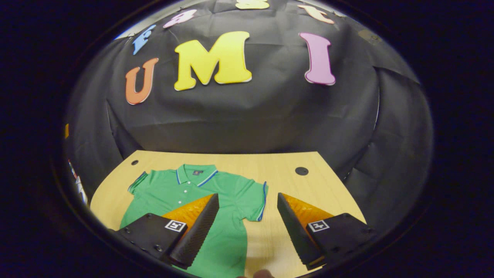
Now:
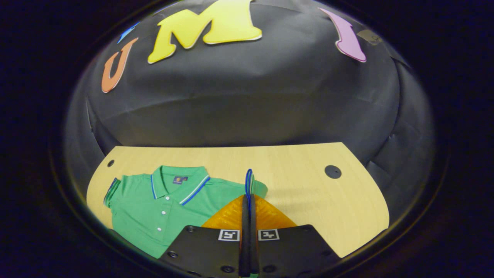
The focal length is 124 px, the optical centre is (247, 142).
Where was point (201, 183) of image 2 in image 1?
[212, 174]
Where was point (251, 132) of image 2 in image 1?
[246, 144]
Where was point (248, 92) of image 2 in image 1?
[243, 118]
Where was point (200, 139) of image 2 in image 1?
[211, 148]
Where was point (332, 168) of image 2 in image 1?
[302, 168]
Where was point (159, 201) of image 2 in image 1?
[182, 185]
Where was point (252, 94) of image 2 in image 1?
[246, 119]
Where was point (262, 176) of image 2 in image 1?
[251, 173]
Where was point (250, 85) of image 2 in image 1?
[244, 114]
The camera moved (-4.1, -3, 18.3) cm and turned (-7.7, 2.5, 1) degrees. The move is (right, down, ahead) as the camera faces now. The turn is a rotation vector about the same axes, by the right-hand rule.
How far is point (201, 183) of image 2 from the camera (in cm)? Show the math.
Match in image 1: (212, 174)
Lens distortion: too large to triangulate
Depth ~ 26.2 cm
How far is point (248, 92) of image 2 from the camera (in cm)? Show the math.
Match in image 1: (243, 118)
Lens distortion: too large to triangulate
Depth ~ 29.1 cm
